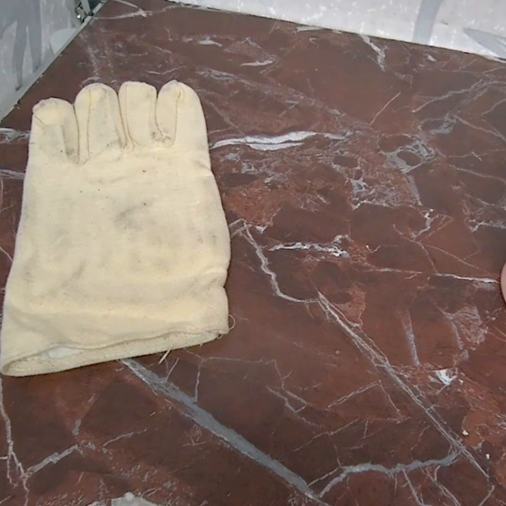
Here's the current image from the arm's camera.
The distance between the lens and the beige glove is 12.1 in.
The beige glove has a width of 5.5 in.
